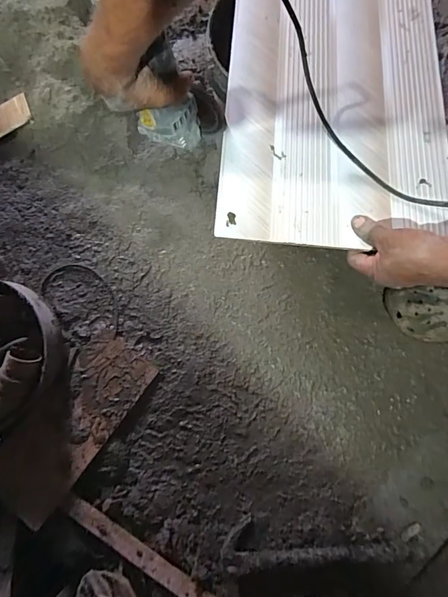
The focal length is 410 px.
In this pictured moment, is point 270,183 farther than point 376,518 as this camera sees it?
No

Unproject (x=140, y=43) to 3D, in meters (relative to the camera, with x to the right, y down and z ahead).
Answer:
(-0.069, -0.213, 0.319)

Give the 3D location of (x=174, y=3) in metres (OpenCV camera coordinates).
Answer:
(-0.036, -0.219, 0.282)

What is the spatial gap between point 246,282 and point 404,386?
0.36 m

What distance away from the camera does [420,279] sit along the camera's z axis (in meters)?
0.45

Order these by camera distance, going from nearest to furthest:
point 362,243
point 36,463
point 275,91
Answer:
point 362,243 → point 275,91 → point 36,463

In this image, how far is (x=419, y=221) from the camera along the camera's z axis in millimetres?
529

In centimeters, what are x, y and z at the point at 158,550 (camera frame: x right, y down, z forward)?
(-12.0, 43.9, 78.8)

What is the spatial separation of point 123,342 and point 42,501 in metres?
0.31

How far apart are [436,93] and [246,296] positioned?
48.1 centimetres

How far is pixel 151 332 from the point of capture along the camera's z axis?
85.4 centimetres

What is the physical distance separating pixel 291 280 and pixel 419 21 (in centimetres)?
49.3

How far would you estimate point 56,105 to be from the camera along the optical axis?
0.87 metres

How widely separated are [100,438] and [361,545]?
492 millimetres

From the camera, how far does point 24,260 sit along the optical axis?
879 mm

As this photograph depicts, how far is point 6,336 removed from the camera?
2.368 feet

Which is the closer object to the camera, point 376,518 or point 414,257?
point 414,257

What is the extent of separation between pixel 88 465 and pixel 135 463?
0.09 meters

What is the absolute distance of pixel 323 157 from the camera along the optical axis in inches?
21.33

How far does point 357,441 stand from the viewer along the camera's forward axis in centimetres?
83.5

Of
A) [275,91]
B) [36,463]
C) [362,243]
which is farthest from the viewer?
[36,463]

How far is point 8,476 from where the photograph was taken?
77.0cm

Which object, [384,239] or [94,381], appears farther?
[94,381]
